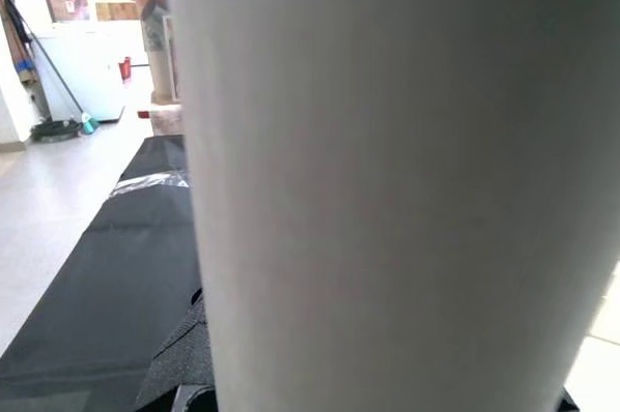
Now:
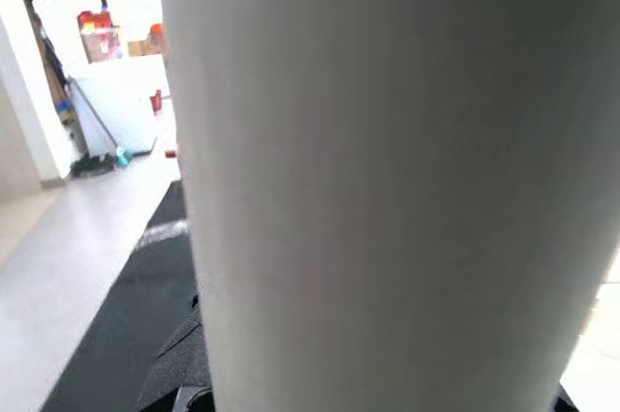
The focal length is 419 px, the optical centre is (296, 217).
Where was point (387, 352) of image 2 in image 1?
out of view
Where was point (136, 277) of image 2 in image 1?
[109, 224]
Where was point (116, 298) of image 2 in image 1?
[88, 242]
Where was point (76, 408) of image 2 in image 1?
[46, 342]
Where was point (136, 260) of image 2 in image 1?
[108, 209]
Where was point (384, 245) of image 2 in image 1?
out of view
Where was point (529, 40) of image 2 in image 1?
out of view
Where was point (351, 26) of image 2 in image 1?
out of view
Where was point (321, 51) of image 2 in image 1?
out of view
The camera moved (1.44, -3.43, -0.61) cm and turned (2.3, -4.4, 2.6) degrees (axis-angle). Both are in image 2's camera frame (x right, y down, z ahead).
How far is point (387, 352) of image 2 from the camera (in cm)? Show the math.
Same point in image 1: out of view, so can't triangulate
Depth by eye ~ 4.8 cm
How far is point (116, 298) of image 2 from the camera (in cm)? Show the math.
Same point in image 1: (88, 242)
Lens distortion: small
Without the rotation = (88, 242) rotated by (-2.3, 4.4, -2.6) degrees = (128, 266)
Parallax in y = 266 - 298 = -32 px
Pixels from centre = 266 - 217 = 49 px
Depth = (focal length * move down - pixels from centre * move ahead) / parallax = (419 * (-3.43) - 49 * (-0.61)) / (-32) = (-1437.17 - (-29.89)) / (-32) = -1407.28 / (-32) = 44.0 cm
